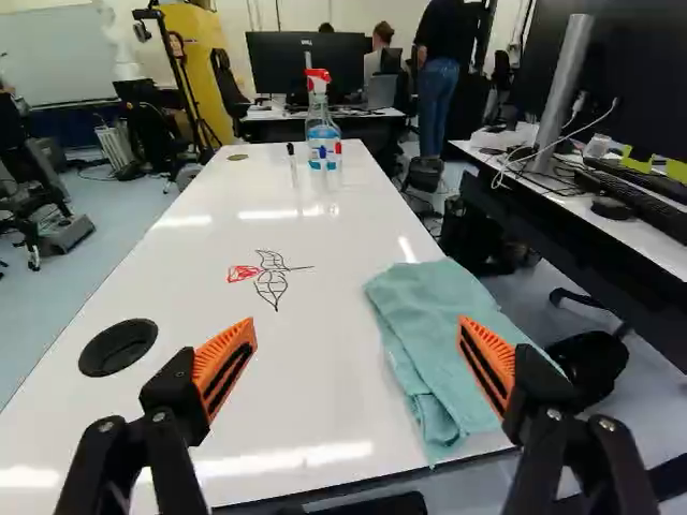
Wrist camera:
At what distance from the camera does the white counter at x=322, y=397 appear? About 28 cm
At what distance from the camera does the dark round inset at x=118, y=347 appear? About 32 cm
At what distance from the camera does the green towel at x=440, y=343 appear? About 30 cm
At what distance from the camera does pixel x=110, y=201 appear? About 246 cm
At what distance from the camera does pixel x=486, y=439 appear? About 24 cm
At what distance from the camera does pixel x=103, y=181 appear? About 290 cm
